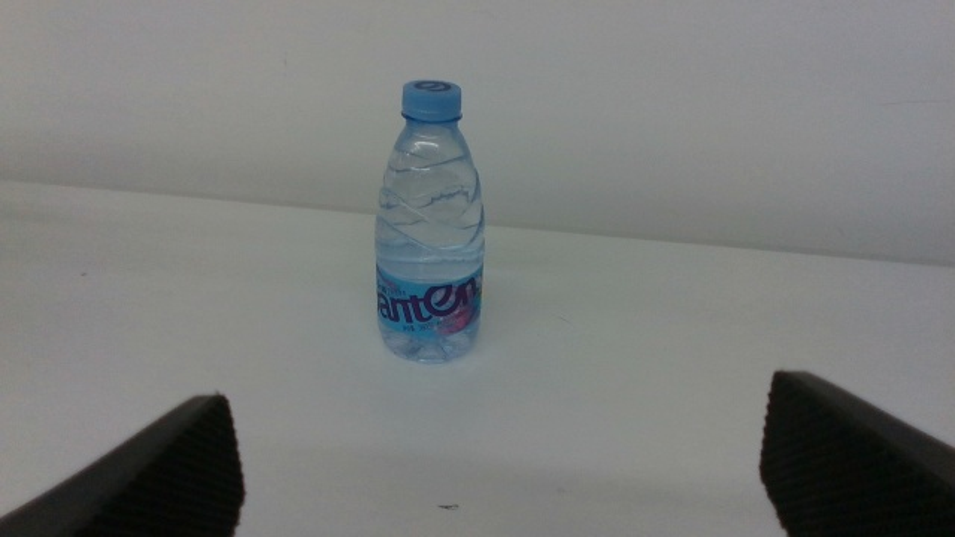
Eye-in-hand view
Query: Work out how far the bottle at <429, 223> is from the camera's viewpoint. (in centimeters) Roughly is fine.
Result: 36 cm
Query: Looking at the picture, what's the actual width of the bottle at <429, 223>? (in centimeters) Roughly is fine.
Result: 6 cm
